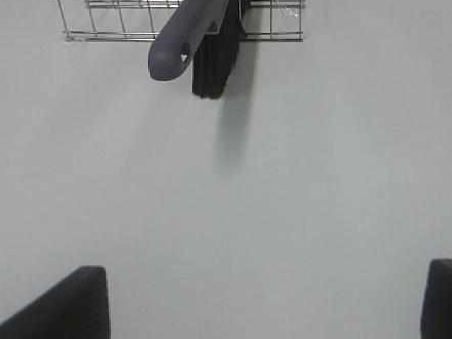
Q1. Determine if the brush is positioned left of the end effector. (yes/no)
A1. Yes

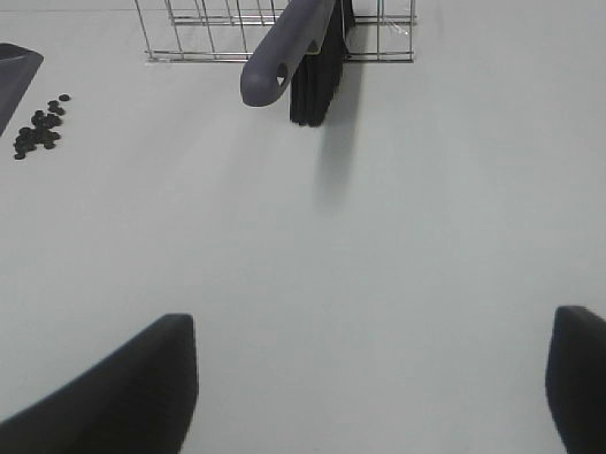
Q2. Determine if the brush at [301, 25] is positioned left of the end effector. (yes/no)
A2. Yes

